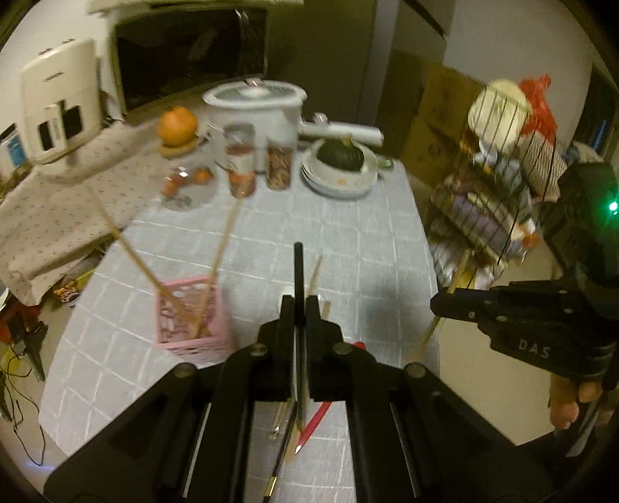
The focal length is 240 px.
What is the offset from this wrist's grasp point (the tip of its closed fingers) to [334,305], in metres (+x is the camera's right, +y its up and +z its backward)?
(0.052, -0.056, -0.209)

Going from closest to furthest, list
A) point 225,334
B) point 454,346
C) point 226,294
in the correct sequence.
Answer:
point 225,334 → point 226,294 → point 454,346

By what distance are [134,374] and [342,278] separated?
351mm

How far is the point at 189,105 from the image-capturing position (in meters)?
0.529

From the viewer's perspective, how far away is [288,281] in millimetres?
360

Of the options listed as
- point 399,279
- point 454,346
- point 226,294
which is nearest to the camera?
point 226,294

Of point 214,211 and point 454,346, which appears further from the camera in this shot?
point 454,346

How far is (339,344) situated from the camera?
8.1 centimetres

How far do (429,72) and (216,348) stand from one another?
4.029 ft

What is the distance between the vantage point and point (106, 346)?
24.5 centimetres

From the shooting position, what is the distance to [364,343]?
0.996 ft

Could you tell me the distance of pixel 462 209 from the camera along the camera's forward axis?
1.591 feet

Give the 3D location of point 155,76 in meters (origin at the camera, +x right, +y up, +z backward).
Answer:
(-0.335, 0.392, -0.376)

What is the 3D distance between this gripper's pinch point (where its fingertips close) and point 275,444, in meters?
0.219

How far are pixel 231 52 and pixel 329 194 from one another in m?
0.485

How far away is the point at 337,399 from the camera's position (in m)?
0.069

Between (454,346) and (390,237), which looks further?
(454,346)

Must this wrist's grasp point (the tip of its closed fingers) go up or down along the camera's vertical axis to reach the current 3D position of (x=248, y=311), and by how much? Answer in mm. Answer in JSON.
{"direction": "down", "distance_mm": 61}

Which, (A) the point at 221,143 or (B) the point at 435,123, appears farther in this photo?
(B) the point at 435,123

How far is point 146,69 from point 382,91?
0.653 metres

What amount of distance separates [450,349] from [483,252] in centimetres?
30.5

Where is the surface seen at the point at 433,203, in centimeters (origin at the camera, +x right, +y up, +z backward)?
(38.5, 11.5, -59.9)

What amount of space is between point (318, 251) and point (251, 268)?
0.117m

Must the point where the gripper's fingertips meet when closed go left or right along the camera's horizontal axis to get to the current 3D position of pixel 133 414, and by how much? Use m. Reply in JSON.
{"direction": "left", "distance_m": 0.047}

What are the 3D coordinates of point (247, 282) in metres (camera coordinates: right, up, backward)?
(-0.078, -0.058, -0.353)

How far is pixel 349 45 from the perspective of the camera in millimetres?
535

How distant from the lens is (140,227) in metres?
0.400
